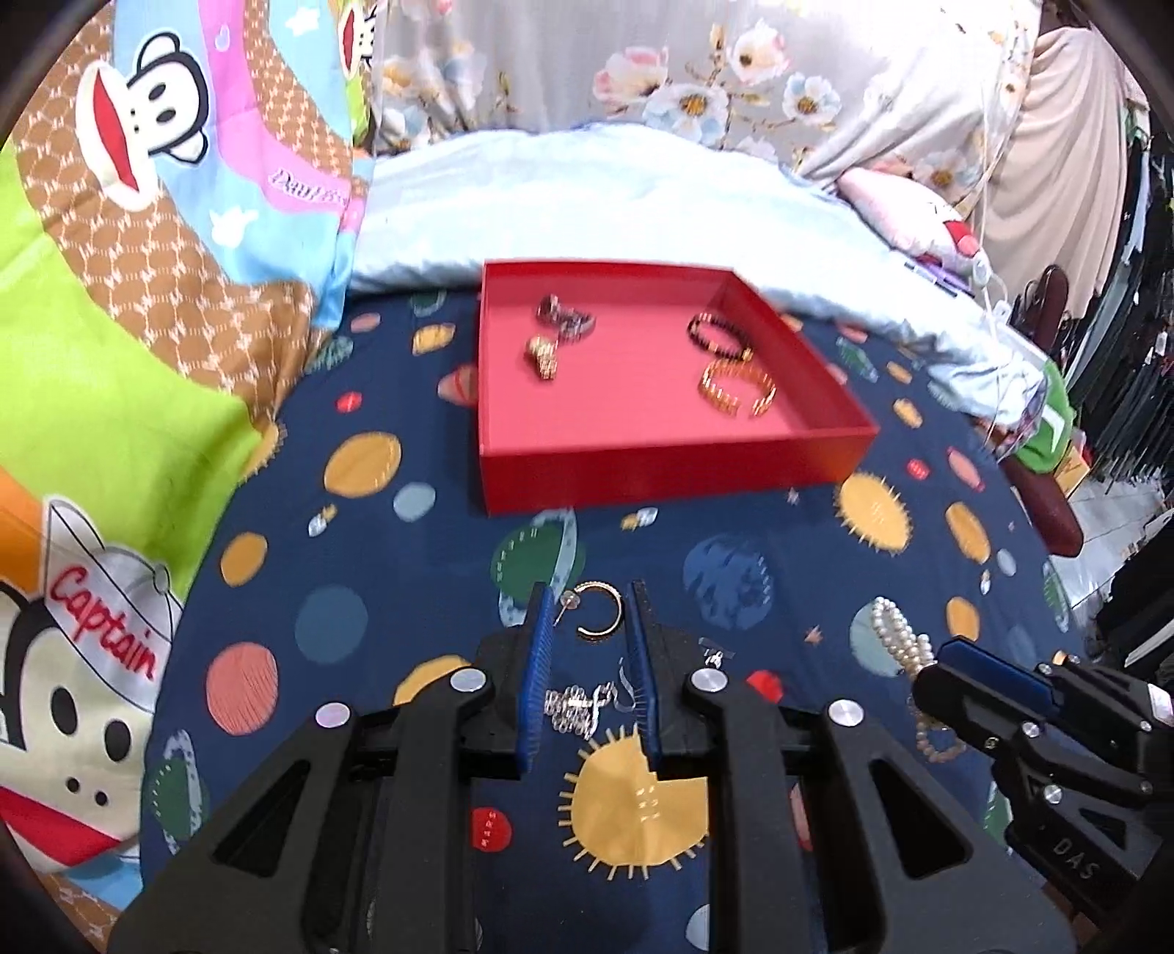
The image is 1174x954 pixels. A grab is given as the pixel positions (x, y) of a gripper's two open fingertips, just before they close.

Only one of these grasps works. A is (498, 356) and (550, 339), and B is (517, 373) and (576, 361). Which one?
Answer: B

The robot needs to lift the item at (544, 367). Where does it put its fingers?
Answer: [[517, 373], [569, 353]]

